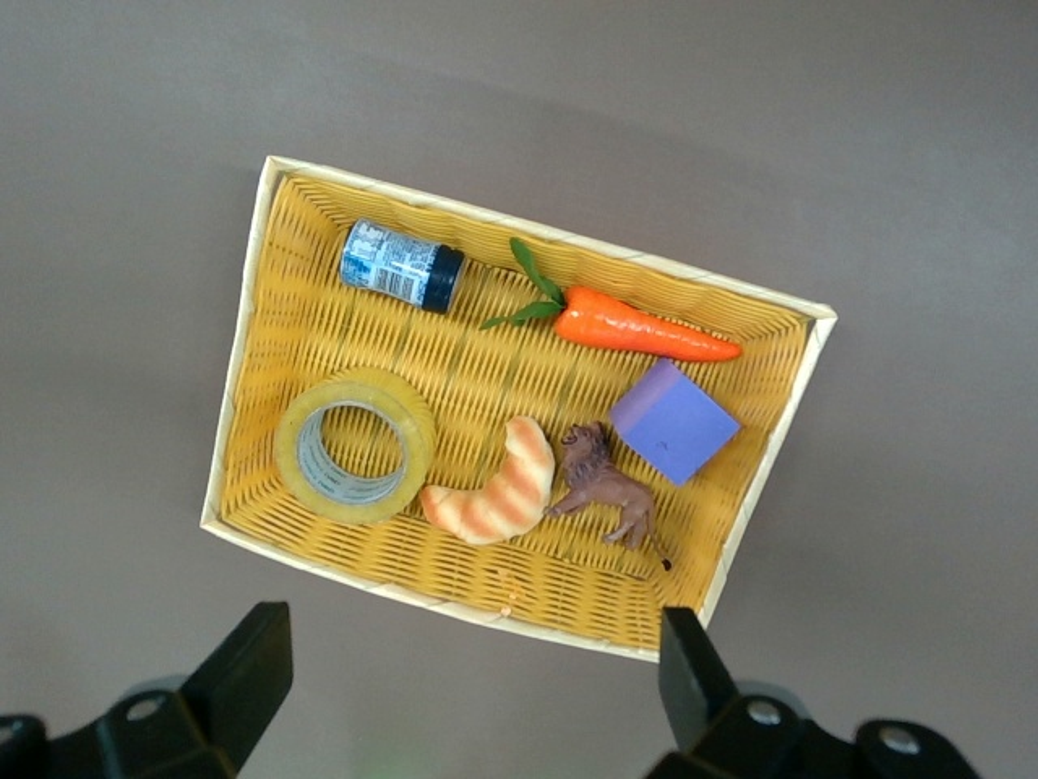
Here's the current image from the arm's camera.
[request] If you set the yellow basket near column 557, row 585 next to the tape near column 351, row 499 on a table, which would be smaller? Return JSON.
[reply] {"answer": "tape"}
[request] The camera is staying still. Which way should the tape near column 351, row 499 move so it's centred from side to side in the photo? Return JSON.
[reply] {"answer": "right"}
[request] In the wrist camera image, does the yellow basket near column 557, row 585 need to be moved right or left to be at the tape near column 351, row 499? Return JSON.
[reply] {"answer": "left"}
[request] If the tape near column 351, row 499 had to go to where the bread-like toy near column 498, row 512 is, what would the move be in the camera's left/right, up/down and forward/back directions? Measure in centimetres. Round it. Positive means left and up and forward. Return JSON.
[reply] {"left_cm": -11, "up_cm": -1, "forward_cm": 1}
